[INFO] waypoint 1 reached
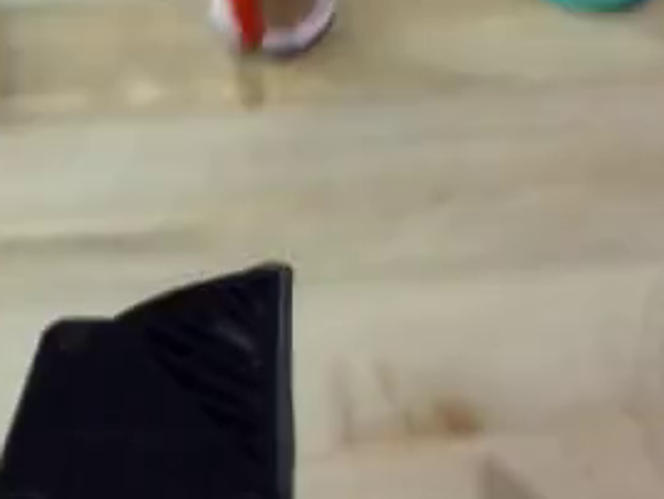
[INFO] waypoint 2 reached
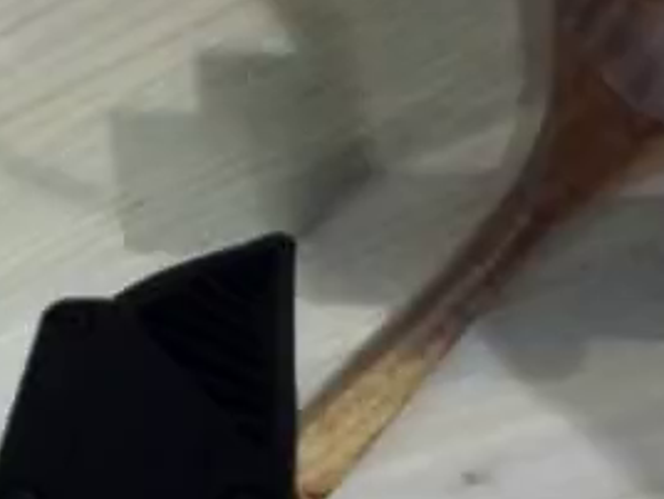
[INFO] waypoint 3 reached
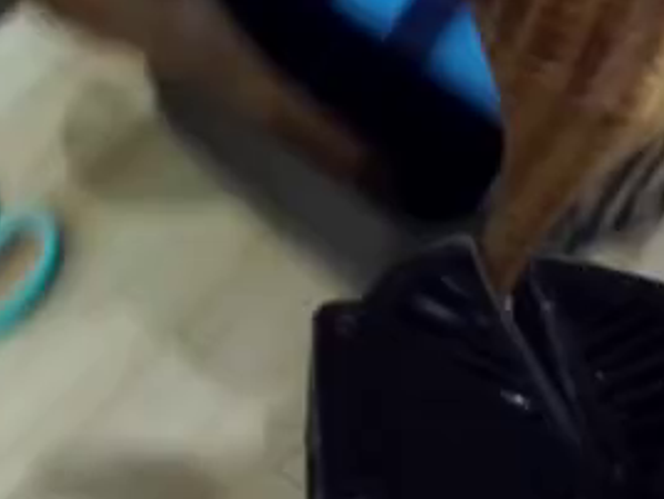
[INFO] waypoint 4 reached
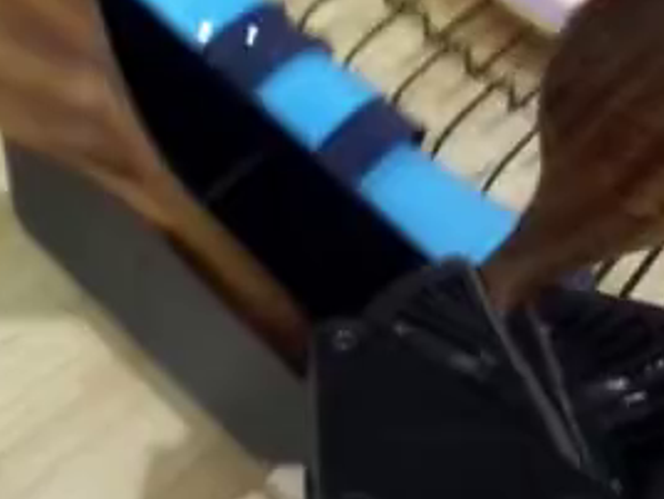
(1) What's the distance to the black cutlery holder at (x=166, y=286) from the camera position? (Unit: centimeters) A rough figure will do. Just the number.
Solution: 25
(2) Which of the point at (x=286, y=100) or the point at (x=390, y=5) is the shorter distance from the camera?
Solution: point at (x=286, y=100)
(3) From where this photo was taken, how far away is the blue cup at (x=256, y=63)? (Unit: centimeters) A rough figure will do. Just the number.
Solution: 31
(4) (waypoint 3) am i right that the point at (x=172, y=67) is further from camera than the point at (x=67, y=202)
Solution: No.
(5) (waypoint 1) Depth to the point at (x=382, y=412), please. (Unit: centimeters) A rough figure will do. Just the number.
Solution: 49
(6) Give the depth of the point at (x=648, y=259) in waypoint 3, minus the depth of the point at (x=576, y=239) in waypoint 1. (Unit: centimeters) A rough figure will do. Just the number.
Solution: -10
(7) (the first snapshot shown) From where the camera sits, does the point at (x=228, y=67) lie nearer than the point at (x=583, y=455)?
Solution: No.
